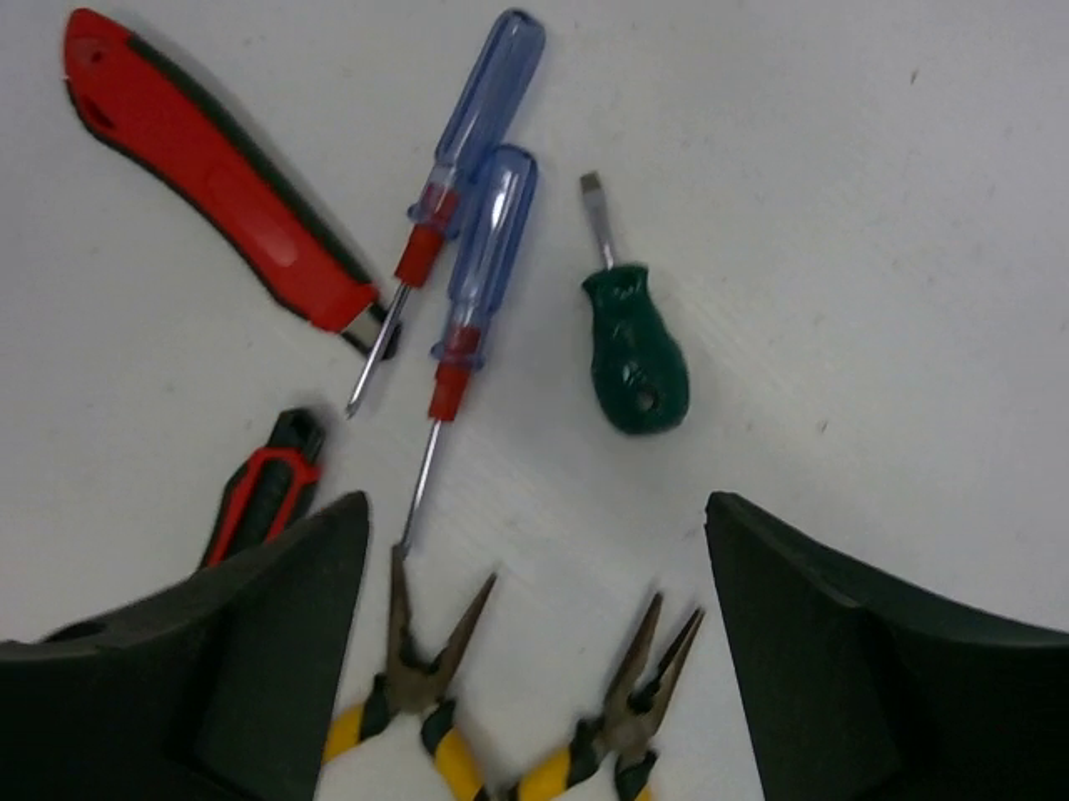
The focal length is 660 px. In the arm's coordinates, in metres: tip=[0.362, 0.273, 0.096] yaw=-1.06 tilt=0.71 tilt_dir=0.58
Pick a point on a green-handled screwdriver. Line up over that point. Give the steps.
Green-handled screwdriver: at (637, 367)
Going straight down, the gripper lands at: (554, 428)
Offset right in the picture ≈ 0.029 m
Offset up in the picture ≈ 0.026 m
Picture right, in the arm's axes = (cos(yaw), sin(yaw)) = (cos(-1.06), sin(-1.06)) = (0.489, -0.872)
Picture up, in the arm's axes = (-sin(yaw), cos(yaw)) = (0.872, 0.489)
Move = offset right × picture right + offset up × picture up = 0.029 × (0.489, -0.872) + 0.026 × (0.872, 0.489) = (0.037, -0.013) m
New position = tip + move = (0.362, 0.273) + (0.037, -0.013) = (0.399, 0.260) m
Length of the move = √(0.037² + (-0.013)²) = 0.039 m
Lined up before moving (within 0.02 m)? 0.039 ≥ 0.02, so no
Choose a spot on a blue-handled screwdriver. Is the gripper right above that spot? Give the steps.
Blue-handled screwdriver: at (506, 182)
Going straight down, the gripper lands at: (554, 428)
Offset right in the picture ≈ -0.015 m
Offset up in the picture ≈ 0.090 m
Picture right, in the arm's axes = (cos(yaw), sin(yaw)) = (cos(-1.06), sin(-1.06)) = (0.489, -0.872)
Picture up, in the arm's axes = (-sin(yaw), cos(yaw)) = (0.872, 0.489)
Move = offset right × picture right + offset up × picture up = -0.015 × (0.489, -0.872) + 0.090 × (0.872, 0.489) = (0.071, 0.057) m
New position = tip + move = (0.362, 0.273) + (0.071, 0.057) = (0.433, 0.330) m
Length of the move = √(0.071² + 0.057²) = 0.091 m
Lined up (within 0.02 m)? 0.091 ≥ 0.02, so no
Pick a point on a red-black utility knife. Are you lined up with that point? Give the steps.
Red-black utility knife: at (136, 100)
Going straight down, the gripper lands at: (554, 428)
Offset right in the picture ≈ -0.147 m
Offset up in the picture ≈ 0.120 m
Picture right, in the arm's axes = (cos(yaw), sin(yaw)) = (cos(-1.06), sin(-1.06)) = (0.489, -0.872)
Picture up, in the arm's axes = (-sin(yaw), cos(yaw)) = (0.872, 0.489)
Move = offset right × picture right + offset up × picture up = -0.147 × (0.489, -0.872) + 0.120 × (0.872, 0.489) = (0.033, 0.187) m
New position = tip + move = (0.362, 0.273) + (0.033, 0.187) = (0.395, 0.460) m
Length of the move = √(0.033² + 0.187²) = 0.190 m
Lined up (within 0.02 m)? 0.190 ≥ 0.02, so no
